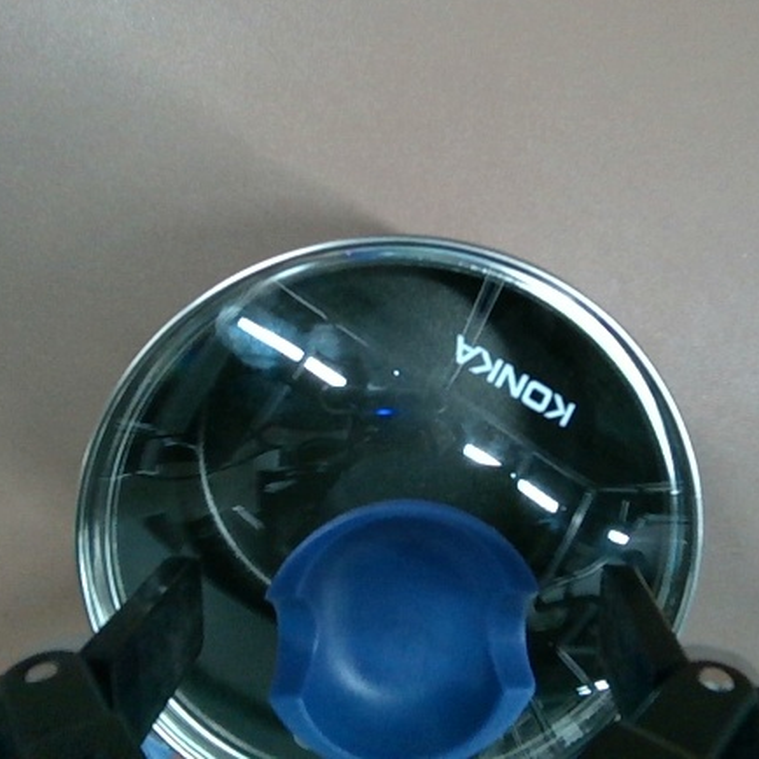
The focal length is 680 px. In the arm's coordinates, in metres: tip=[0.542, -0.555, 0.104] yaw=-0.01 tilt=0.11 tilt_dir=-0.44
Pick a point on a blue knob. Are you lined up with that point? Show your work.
Blue knob: at (403, 654)
Where the gripper would land: (401, 603)
Error right in the picture ≈ 0.000 m
Error up in the picture ≈ 0.000 m
Picture right, in the arm's axes = (cos(yaw), sin(yaw)) = (cos(-0.01), sin(-0.01)) = (1.000, -0.010)
Picture up, in the arm's axes = (-sin(yaw), cos(yaw)) = (0.010, 1.000)
Move = error right · picture right + error up · picture up = 0.000 · (1.000, -0.010) + 0.000 · (0.010, 1.000) = (0.000, 0.000) m
Target = tip + move = (0.542, -0.555) + (0.000, 0.000) = (0.542, -0.555) m
Length of the move = √(0.000² + 0.000²) = 0.000 m
Lined up (within 0.02 m)? 0.000 < 0.02, so yes
